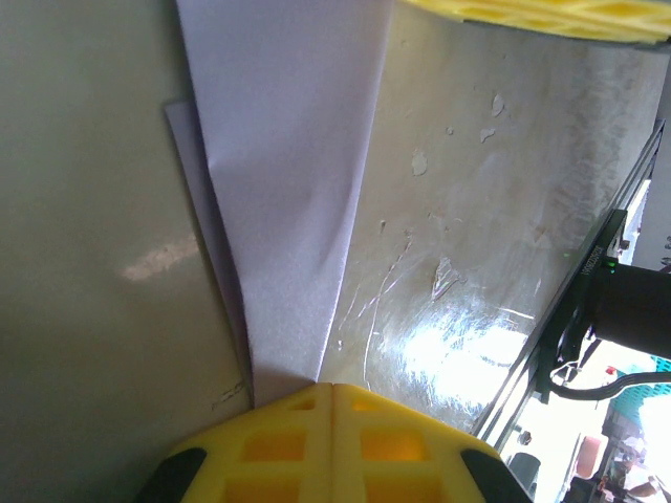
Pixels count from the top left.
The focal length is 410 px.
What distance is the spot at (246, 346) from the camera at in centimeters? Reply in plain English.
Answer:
The picture puts the spot at (246, 346) at a depth of 7.4 centimeters.
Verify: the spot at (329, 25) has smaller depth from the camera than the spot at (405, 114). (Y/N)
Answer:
Y
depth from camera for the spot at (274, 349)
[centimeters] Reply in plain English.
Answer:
The distance from the camera to the spot at (274, 349) is 7.9 centimeters.
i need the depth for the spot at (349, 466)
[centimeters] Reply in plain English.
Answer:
The z-distance from the camera to the spot at (349, 466) is 6.0 centimeters.
